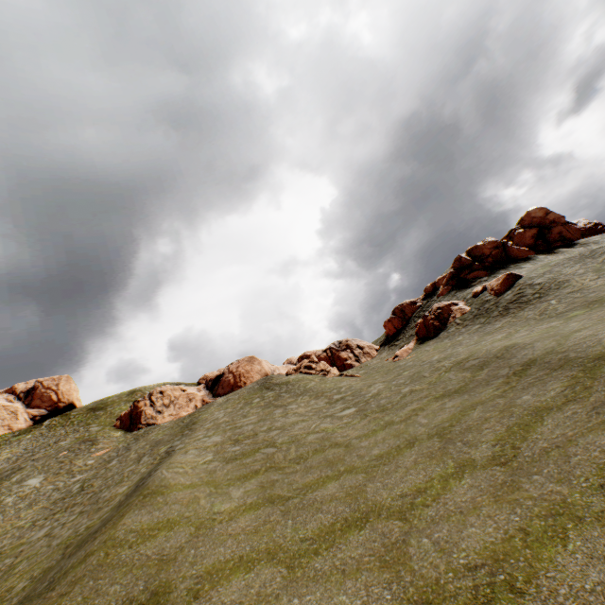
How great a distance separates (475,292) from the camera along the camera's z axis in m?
31.9

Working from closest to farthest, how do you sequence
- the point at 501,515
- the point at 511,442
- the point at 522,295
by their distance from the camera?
the point at 501,515 < the point at 511,442 < the point at 522,295

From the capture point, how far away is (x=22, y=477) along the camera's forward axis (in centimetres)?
3191

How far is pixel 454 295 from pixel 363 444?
2902 cm

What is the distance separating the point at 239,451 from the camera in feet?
58.9

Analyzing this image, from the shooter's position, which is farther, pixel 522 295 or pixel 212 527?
pixel 522 295

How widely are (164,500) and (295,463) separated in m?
5.78

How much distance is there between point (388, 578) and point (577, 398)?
7.38 meters

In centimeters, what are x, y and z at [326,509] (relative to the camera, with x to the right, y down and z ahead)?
(74, 638, 930)

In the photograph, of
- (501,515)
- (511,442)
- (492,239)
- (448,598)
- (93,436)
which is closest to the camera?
(448,598)

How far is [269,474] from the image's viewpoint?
1369 cm

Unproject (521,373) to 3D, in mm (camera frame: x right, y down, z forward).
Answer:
(9054, 2953, 12516)

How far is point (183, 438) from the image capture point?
26.2 metres

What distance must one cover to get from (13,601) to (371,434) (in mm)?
15655

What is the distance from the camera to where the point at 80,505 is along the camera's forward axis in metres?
21.2

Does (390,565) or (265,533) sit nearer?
(390,565)

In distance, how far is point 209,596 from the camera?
280 inches

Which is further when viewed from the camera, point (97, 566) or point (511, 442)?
point (97, 566)

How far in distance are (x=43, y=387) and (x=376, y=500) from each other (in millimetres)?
81643

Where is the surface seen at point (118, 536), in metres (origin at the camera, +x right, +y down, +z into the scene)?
(-6.67, 8.48, 10.97)

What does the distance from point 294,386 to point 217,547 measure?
23.0 metres

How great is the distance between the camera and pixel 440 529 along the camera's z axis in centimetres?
676

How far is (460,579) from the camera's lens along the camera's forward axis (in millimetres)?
5398
